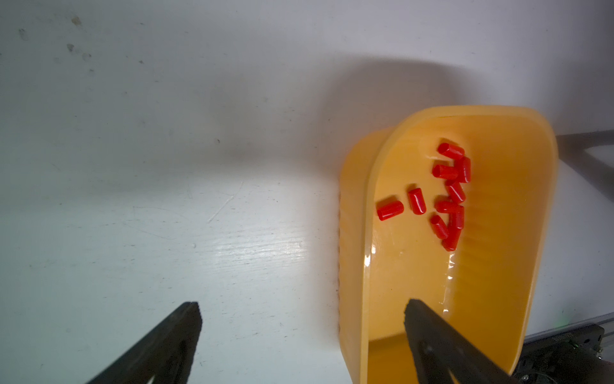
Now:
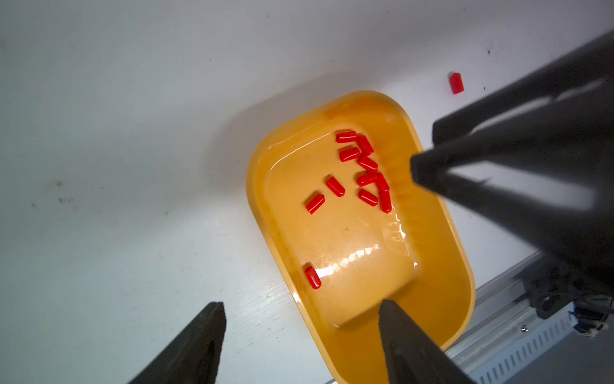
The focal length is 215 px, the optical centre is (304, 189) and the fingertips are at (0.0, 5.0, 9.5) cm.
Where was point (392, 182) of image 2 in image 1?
[470, 222]
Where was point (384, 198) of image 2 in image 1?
[453, 235]
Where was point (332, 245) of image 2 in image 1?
[381, 261]
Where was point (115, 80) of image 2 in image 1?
out of view
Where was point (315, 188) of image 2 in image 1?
[395, 193]
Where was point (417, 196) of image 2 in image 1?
[499, 250]
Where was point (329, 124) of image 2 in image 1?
[439, 126]
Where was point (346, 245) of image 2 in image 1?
[393, 267]
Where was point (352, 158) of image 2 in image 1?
[445, 177]
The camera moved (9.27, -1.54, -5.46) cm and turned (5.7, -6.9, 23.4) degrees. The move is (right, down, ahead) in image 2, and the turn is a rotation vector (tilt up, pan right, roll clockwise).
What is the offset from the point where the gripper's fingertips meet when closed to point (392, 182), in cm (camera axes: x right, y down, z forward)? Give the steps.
In image 1: (470, 222)
Lens distortion: small
Corrected for the turn = (470, 222) rotated by (-5.7, 6.9, -23.4) degrees = (520, 166)
Shift in x = 520 − 392 = 128 px
Pixels from centre = 520 − 304 = 216 px
Depth = (focal length × move right − pixels from centre × move ahead) / shift = (215 × 9.27 − 216 × (-5.46)) / 128 = (1993.05 − (-1179.36)) / 128 = 3172.41 / 128 = 24.8 cm
Right of the camera = (x − centre x) × depth / focal length = (392 − 304) × 24.8 / 215 = 10.2 cm
Down from the camera = (y − centre y) × depth / focal length = (182 − 189) × 24.8 / 215 = -0.8 cm
From the fingertips = (right, down, depth) − fingertips = (10.2, -0.8, 24.8) − (0.0, 5.0, 9.5) = (10.2, -5.8, 15.3) cm
Between the fingers? no
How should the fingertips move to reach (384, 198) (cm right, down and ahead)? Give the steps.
In image 1: (453, 235)
Lens distortion: small
Corrected for the turn = (453, 235) rotated by (-5.7, 6.9, -23.4) degrees = (508, 186)
Shift in x = 508 − 384 = 124 px
Pixels from centre = 508 − 304 = 204 px
Depth = (focal length × move right − pixels from centre × move ahead) / shift = (215 × 9.27 − 204 × (-5.46)) / 124 = (1993.05 − (-1113.84)) / 124 = 3106.89 / 124 = 25.1 cm
Right of the camera = (x − centre x) × depth / focal length = (384 − 304) × 25.1 / 215 = 9.3 cm
Down from the camera = (y − centre y) × depth / focal length = (198 − 189) × 25.1 / 215 = 1.1 cm
From the fingertips = (right, down, depth) − fingertips = (9.3, 1.1, 25.1) − (0.0, 5.0, 9.5) = (9.3, -3.9, 15.6) cm
Between the fingers? no
